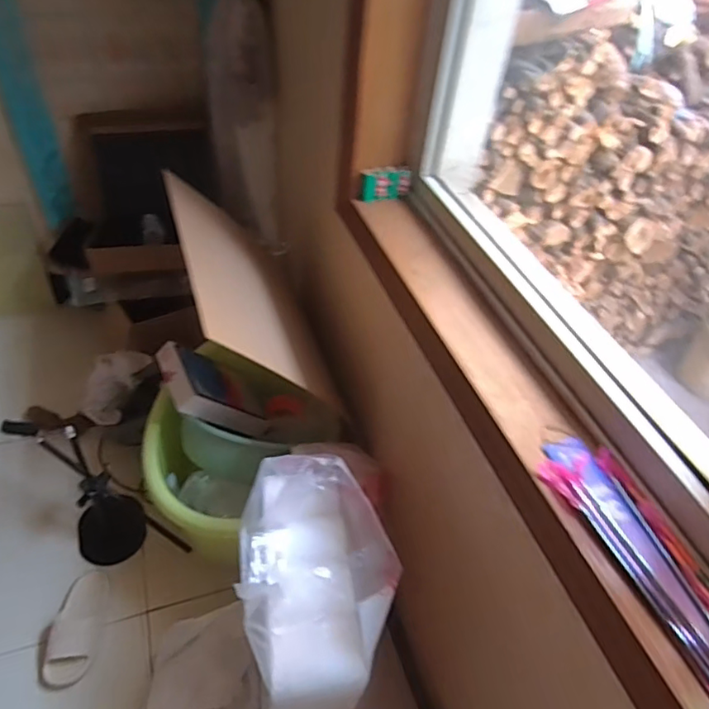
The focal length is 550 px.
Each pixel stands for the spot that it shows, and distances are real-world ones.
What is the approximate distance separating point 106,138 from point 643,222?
76.05 inches

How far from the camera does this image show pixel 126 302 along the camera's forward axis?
170.7 centimetres

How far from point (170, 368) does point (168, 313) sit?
48.4cm

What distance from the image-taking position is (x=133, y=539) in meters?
1.43

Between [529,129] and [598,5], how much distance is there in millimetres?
354

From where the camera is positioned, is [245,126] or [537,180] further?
[537,180]

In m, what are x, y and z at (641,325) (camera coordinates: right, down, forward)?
(1.360, -0.139, 2.597)

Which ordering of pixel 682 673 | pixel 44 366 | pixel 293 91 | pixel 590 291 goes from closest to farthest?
pixel 682 673 < pixel 293 91 < pixel 44 366 < pixel 590 291

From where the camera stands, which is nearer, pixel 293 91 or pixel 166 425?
pixel 166 425

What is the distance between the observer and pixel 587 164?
185.8 cm

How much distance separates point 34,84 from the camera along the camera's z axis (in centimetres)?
162.8

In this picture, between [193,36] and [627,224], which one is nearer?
[193,36]

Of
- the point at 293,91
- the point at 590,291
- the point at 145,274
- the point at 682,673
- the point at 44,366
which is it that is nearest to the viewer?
the point at 682,673

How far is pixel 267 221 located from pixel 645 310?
1.84 meters

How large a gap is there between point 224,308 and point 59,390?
132.8 centimetres

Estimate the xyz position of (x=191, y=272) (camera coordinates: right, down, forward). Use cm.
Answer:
(-29.8, -15.0, 100.1)

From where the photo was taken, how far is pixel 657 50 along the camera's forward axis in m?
1.85

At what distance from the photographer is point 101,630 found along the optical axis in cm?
130.1

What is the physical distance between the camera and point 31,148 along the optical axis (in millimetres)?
1733

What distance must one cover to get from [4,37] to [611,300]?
7.758 ft

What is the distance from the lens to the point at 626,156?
1934 mm

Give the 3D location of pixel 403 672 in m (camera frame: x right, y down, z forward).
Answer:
(0.112, 0.720, 1.255)

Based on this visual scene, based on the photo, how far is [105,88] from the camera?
1663 mm
